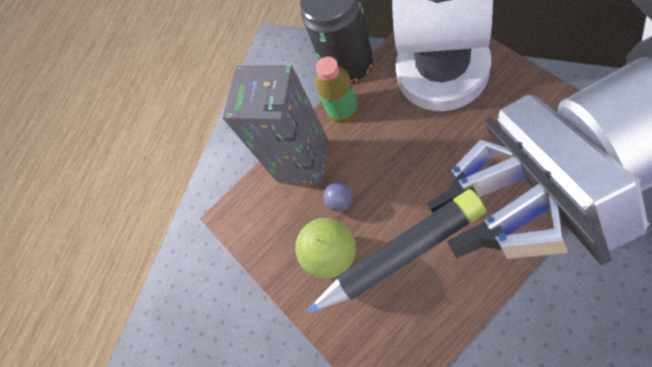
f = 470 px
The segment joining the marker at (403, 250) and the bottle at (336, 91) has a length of 42 cm.
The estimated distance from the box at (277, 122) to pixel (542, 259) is 38 cm.
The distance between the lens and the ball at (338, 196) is 65 cm.
